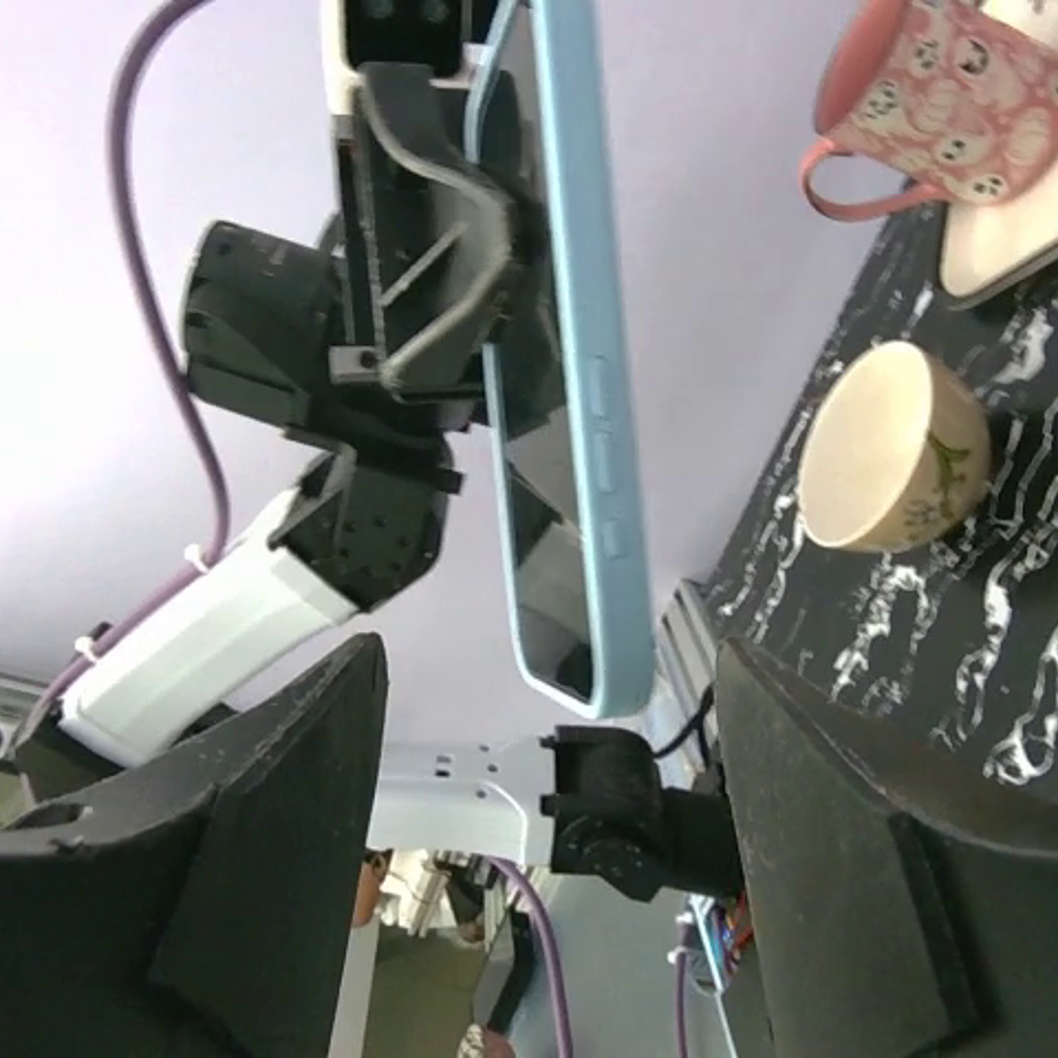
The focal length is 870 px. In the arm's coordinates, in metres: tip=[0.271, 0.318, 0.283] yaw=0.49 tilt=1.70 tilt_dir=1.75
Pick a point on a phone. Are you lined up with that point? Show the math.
Phone: at (534, 122)
Spot straight below the gripper: right of the picture
Error right in the picture ≈ 0.071 m (measured in the arm's xy plane; from this camera angle, the point appears left of the landing spot)
Error up in the picture ≈ 0.067 m
Picture right, in the arm's axes = (cos(yaw), sin(yaw)) = (cos(0.49), sin(0.49)) = (0.882, 0.471)
Picture up, in the arm's axes = (-sin(yaw), cos(yaw)) = (-0.471, 0.882)
Move = error right · picture right + error up · picture up = 0.071 · (0.882, 0.471) + 0.067 · (-0.471, 0.882) = (0.031, 0.093) m
New position = tip + move = (0.271, 0.318) + (0.031, 0.093) = (0.302, 0.411) m
Length of the move = √(0.031² + 0.093²) = 0.098 m
Lined up (within 0.02 m)? 0.098 ≥ 0.02, so no
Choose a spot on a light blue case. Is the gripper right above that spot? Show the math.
Light blue case: at (611, 483)
Spot straight below the gripper: right of the picture
Error right in the picture ≈ 0.023 m (measured in the arm's xy plane; from this camera angle, the point appears left of the landing spot)
Error up in the picture ≈ 0.024 m
Picture right, in the arm's axes = (cos(yaw), sin(yaw)) = (cos(0.49), sin(0.49)) = (0.882, 0.471)
Picture up, in the arm's axes = (-sin(yaw), cos(yaw)) = (-0.471, 0.882)
Move = error right · picture right + error up · picture up = 0.023 · (0.882, 0.471) + 0.024 · (-0.471, 0.882) = (0.009, 0.032) m
New position = tip + move = (0.271, 0.318) + (0.009, 0.032) = (0.280, 0.350) m
Length of the move = √(0.009² + 0.032²) = 0.033 m
Lined up (within 0.02 m)? 0.033 ≥ 0.02, so no
